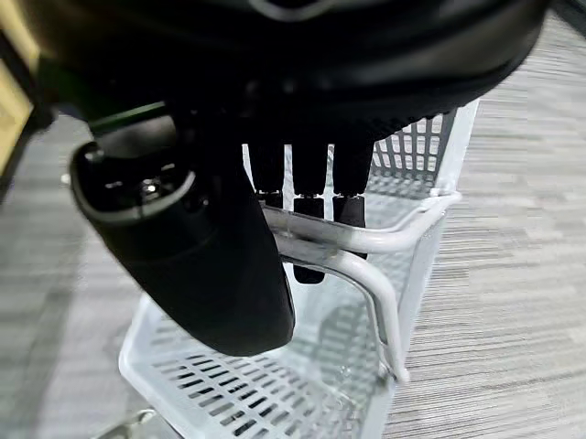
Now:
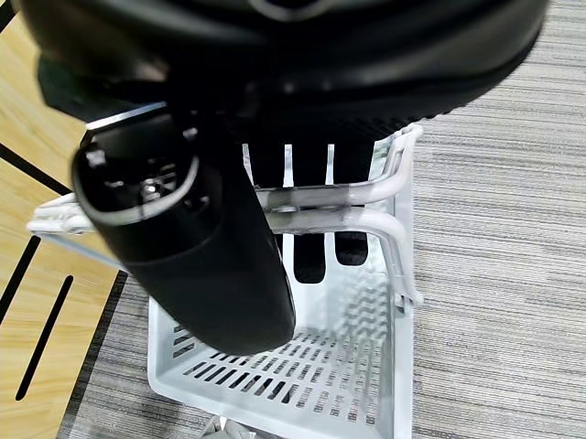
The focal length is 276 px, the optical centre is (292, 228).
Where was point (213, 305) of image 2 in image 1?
on the gripper
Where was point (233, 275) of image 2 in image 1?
on the gripper
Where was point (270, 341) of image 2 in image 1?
on the gripper
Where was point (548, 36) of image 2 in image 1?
hidden
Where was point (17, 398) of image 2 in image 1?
out of view
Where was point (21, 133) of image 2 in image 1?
out of view
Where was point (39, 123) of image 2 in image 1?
out of view
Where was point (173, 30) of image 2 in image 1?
on the gripper
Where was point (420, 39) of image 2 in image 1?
on the gripper
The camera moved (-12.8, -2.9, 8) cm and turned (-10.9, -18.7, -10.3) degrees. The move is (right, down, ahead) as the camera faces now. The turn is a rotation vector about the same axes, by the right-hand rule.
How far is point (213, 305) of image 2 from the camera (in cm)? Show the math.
Match in image 1: it moves with the camera, so can't triangulate
Depth by eye ~ 6.8 cm
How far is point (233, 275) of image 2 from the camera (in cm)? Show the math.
Match in image 1: it moves with the camera, so can't triangulate
Depth by eye ~ 6.4 cm
